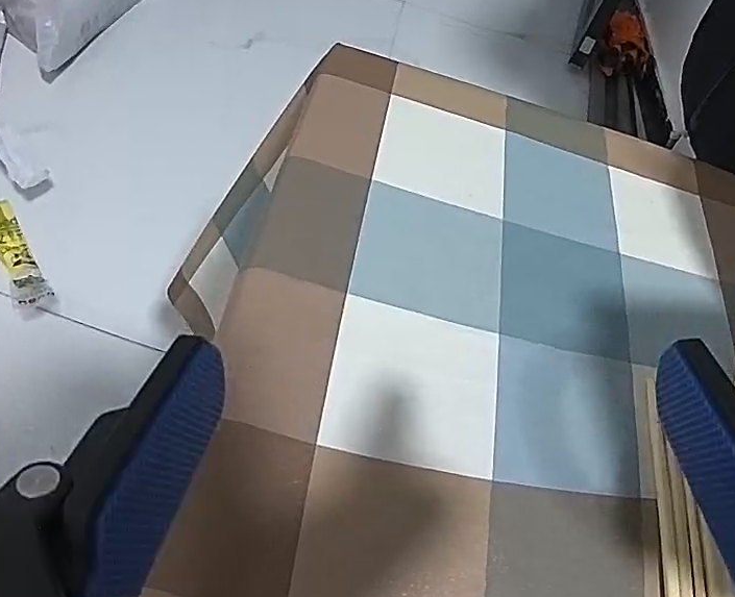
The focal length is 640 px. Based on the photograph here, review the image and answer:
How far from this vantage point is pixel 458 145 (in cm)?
31.0

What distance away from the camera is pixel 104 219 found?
72.3 cm

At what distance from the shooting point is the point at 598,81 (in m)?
1.060

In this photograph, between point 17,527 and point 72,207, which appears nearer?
point 17,527

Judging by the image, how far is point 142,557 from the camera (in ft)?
0.260

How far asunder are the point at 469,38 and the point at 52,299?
2.720ft

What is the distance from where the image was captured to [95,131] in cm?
78.1

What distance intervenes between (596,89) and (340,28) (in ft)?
1.537

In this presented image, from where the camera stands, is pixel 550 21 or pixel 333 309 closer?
pixel 333 309

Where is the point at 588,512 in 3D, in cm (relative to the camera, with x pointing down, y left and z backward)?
(8.3, -8.0, -22.2)

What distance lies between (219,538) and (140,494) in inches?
4.74

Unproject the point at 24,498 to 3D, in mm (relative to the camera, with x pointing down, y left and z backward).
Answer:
(28, 45, -73)

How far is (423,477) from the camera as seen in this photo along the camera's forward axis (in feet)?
0.713

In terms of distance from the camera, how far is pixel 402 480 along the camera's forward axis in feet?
0.707

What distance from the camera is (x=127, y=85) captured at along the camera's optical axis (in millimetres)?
834

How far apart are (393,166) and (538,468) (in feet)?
0.488

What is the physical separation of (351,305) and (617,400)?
0.381 ft

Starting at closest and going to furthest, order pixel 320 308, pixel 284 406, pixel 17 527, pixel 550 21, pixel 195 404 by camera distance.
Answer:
pixel 17 527 → pixel 195 404 → pixel 284 406 → pixel 320 308 → pixel 550 21

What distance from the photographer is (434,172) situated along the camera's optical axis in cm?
29.5

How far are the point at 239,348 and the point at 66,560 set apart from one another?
0.159m

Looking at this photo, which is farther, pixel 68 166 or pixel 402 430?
pixel 68 166

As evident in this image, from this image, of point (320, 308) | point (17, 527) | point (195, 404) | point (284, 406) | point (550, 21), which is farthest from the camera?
point (550, 21)

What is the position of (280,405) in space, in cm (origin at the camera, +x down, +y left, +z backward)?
(3.7, 3.0, -21.9)
